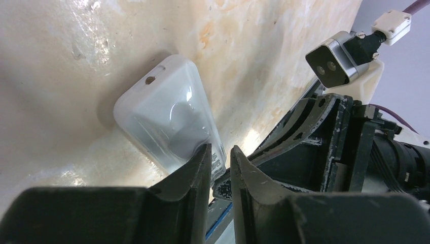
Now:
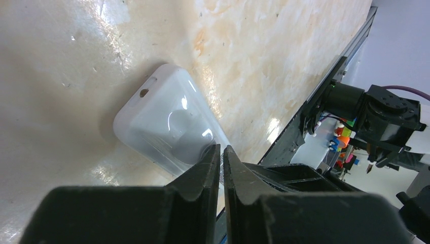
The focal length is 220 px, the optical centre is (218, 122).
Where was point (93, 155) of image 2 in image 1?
[90, 134]
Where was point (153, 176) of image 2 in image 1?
[145, 166]
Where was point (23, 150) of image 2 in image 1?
[21, 117]
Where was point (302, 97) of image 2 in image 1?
[287, 107]
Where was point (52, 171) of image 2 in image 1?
[47, 144]
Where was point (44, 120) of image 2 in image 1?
[48, 88]
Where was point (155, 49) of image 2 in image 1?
[165, 34]
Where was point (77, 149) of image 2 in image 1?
[76, 124]
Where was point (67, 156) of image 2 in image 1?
[64, 131]
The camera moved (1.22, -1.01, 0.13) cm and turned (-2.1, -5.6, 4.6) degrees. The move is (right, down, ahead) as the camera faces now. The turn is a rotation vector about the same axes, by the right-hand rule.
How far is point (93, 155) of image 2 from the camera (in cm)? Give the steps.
Match in image 1: (90, 134)
Lens distortion: small
Without the rotation = (90, 134) rotated by (2.1, 5.6, -4.6) degrees = (118, 134)
Parallax in x = 118 − 93 = 25 px
Pixels from centre = 118 − 218 = -100 px
Depth = (focal length × move right − pixels from centre × move ahead) / parallax = (220 × 1.22 − (-100) × 0.13) / 25 = (268.4 − (-13)) / 25 = 281.4 / 25 = 11.3 cm
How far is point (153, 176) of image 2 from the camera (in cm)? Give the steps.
Match in image 1: (145, 166)
Lens distortion: small
Without the rotation = (145, 166) rotated by (2.1, 5.6, -4.6) degrees = (172, 161)
Parallax in x = 172 − 153 = 19 px
Pixels from centre = 172 − 218 = -46 px
Depth = (focal length × move right − pixels from centre × move ahead) / parallax = (220 × 1.22 − (-46) × 0.13) / 19 = (268.4 − (-5.98)) / 19 = 274.38 / 19 = 14.4 cm
